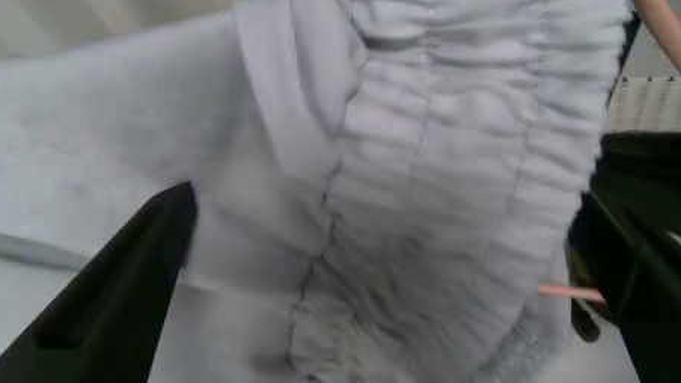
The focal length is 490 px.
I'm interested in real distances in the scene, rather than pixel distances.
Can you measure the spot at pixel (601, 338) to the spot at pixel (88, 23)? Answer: 1.283 metres
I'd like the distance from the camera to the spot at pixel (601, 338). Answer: 1.084 metres
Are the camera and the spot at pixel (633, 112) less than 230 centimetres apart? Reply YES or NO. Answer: YES
